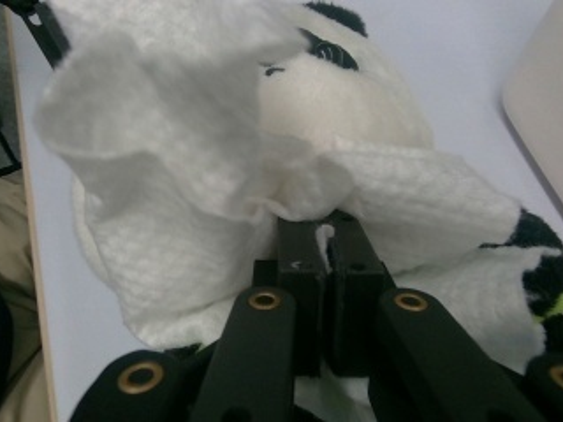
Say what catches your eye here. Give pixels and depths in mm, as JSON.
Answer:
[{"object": "wipe", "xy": [194, 176], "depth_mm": 95}, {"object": "panda", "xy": [343, 87], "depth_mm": 128}]

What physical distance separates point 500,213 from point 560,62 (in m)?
0.17

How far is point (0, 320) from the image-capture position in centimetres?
31.3

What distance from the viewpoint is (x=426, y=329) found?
62mm

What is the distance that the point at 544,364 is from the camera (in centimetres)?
5.6

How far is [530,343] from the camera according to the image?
0.09 meters

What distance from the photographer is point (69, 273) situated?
22.4cm

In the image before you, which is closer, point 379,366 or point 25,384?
point 379,366

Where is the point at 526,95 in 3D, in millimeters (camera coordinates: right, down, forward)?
(151, -71, 236)

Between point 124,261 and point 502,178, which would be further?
point 502,178

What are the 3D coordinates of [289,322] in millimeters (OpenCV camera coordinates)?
(1, 19, 64)

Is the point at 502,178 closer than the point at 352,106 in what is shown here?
No

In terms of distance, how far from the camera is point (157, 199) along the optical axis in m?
0.10

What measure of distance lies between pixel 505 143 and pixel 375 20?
0.14 m

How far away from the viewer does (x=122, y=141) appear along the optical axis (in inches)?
3.69

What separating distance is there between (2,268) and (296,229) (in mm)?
347

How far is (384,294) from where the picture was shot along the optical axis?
72 millimetres

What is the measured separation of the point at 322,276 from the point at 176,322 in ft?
0.16
